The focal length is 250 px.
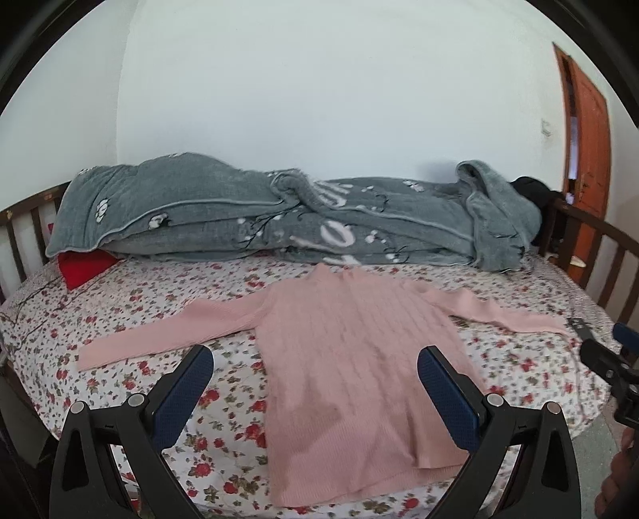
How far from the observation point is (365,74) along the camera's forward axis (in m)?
0.699

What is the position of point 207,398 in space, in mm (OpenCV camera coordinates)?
(-137, 154, 263)

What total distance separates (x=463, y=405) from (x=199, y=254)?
2.253 ft

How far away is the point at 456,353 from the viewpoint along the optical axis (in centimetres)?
34.1

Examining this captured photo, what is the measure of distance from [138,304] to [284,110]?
80.3cm

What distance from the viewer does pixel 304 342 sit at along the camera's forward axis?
370 millimetres

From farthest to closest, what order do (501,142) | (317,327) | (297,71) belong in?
(501,142), (297,71), (317,327)

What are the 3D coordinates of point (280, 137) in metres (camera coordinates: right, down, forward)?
(-0.131, -0.525, 0.806)

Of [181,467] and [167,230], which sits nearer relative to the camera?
[181,467]

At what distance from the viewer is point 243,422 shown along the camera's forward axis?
9.50 inches

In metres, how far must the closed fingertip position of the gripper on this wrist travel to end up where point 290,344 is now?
0.249

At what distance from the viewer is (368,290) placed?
530mm

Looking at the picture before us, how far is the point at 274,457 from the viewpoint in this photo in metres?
0.210

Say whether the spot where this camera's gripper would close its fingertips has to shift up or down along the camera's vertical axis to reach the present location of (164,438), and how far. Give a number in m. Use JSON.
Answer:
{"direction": "down", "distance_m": 0.023}

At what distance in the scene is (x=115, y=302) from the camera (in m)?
0.422

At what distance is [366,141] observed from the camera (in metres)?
0.840

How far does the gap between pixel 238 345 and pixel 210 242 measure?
13.77 inches

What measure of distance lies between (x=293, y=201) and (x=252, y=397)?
52.8 centimetres

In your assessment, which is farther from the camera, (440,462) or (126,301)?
(126,301)

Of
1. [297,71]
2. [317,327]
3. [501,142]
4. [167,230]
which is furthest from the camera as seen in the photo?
[501,142]

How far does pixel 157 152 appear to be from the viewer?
30.02 inches

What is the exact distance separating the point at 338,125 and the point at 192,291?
77.2cm

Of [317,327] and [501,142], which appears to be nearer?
[317,327]

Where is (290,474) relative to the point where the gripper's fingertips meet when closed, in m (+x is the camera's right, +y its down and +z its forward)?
(-0.027, 0.174, 0.066)

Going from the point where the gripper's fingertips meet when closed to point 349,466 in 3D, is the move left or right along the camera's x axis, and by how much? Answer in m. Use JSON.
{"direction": "right", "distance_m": 0.037}

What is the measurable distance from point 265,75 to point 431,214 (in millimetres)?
788

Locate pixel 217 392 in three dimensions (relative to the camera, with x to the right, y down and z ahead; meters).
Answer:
(-0.126, 0.148, 0.272)
